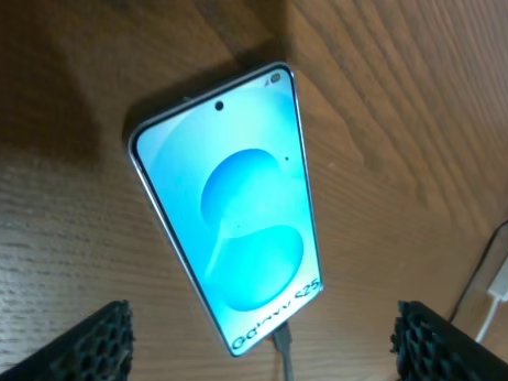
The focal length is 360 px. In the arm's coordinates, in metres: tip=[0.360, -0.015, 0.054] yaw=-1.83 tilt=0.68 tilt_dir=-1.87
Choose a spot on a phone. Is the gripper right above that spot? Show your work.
Phone: pixel (218, 150)
Where the gripper would land: (153, 224)
Gap right in the image ≈ 0.026 m
Gap up in the image ≈ 0.028 m
Image right, in the arm's axes = (cos(yaw), sin(yaw)) = (cos(-1.83), sin(-1.83)) = (-0.256, -0.967)
Image up, in the arm's axes = (-sin(yaw), cos(yaw)) = (0.967, -0.256)
Move = gap right × image right + gap up × image up = 0.026 × (-0.256, -0.967) + 0.028 × (0.967, -0.256) = (0.020, -0.032) m
Target = tip + move = (0.360, -0.015) + (0.020, -0.032) = (0.380, -0.047) m
Length of the move = √(0.020² + (-0.032)²) = 0.038 m
Lined up (within 0.02 m)? 0.038 ≥ 0.02, so no
